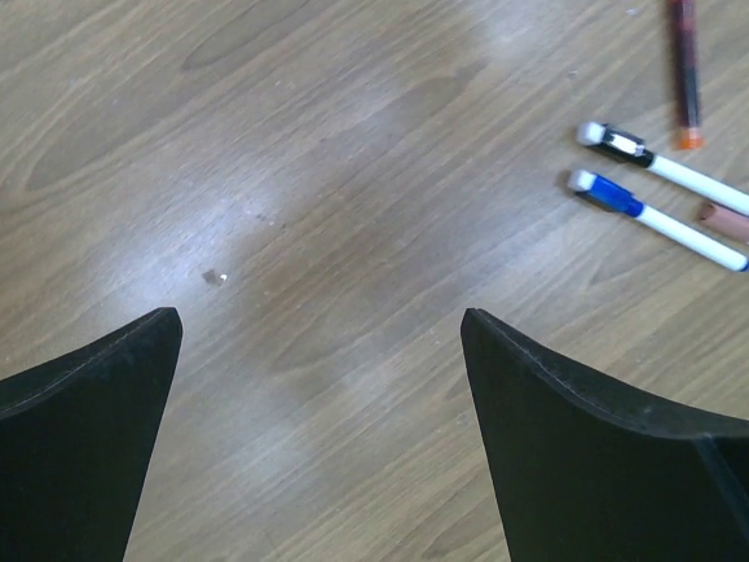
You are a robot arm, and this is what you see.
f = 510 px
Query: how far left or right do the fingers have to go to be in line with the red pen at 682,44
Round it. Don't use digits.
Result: right: eighteen centimetres
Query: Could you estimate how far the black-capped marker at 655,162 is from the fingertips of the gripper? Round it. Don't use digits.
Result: twenty-one centimetres
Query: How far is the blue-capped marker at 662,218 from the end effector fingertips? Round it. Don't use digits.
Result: twenty-one centimetres
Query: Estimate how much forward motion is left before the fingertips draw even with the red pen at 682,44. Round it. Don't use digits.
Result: seventeen centimetres
